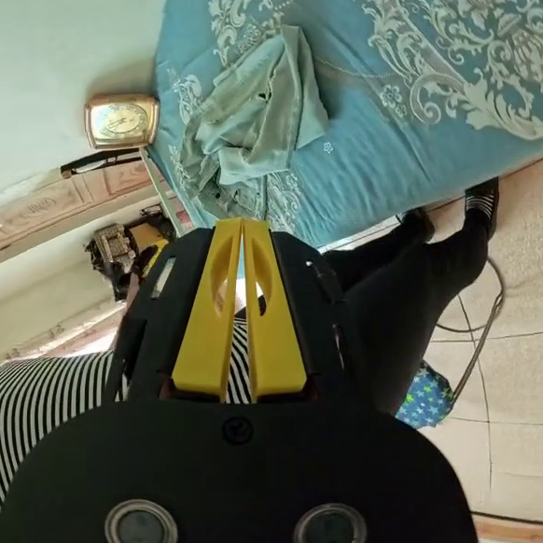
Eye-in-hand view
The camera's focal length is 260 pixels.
what depth is point (90,91) at
Report lengths in cm. Round it. Just the number. 72
Looking at this photo, what's the depth of point (263,192) (cm)? Round it. Just the number. 61
What distance is point (113,69) from the camera at (cm)? Round it. Just the number. 68
What distance separates point (329,210) from point (120,119) (cm)? Round it. Just the number. 98
Let me know how far beyond point (329,210) point (120,119) sits along the viewing direction. Report lengths in cm. Round it. Just the number. 36
What's the spatial distance between point (134,135) and point (263,192) (cm)? Round it. Just the number. 81
Compared with point (134,135), is point (160,82) closer to the camera? yes
Work out how far point (90,91) is from point (113,69). Report lengths in cm. Round it. Just the number. 14
